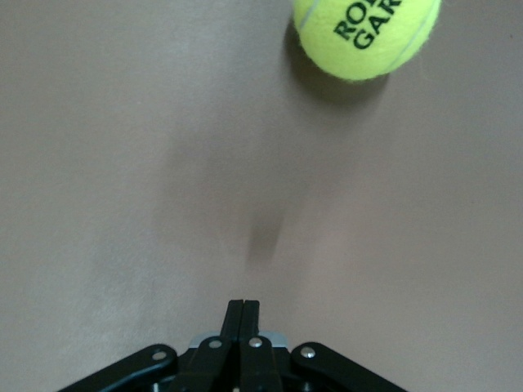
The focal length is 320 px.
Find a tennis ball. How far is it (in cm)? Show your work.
Location: (366, 37)
Opposite edges: (299, 40), (426, 40)
Apparent size = 426 - 299 = 127 px
Actual size ≈ 5.8 cm
Distance from the camera = focal length · actual size / apparent size = 320 · 5.8 / 127 = 14.6 cm
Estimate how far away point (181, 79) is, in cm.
17.9
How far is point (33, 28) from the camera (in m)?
0.16
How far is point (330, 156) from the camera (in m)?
0.20
